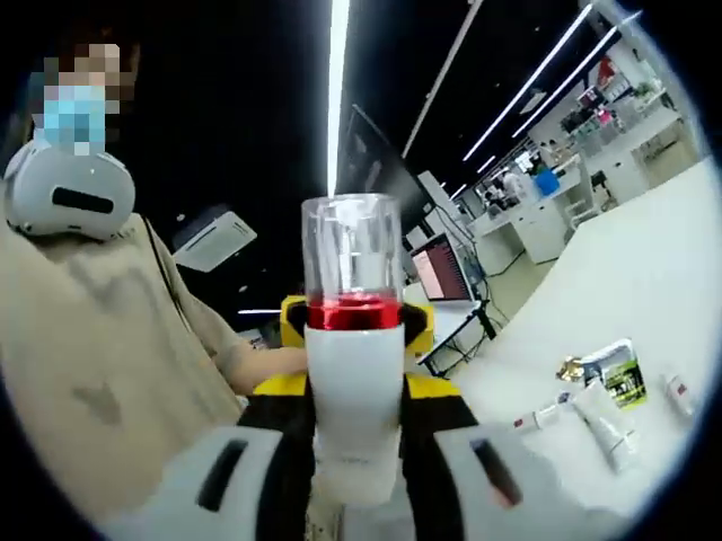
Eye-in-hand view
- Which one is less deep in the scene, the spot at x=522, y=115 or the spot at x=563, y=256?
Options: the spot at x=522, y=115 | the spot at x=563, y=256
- the spot at x=563, y=256
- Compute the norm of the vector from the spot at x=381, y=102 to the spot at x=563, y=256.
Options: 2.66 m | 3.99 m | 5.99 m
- 2.66 m
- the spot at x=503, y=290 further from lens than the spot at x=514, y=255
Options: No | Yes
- No
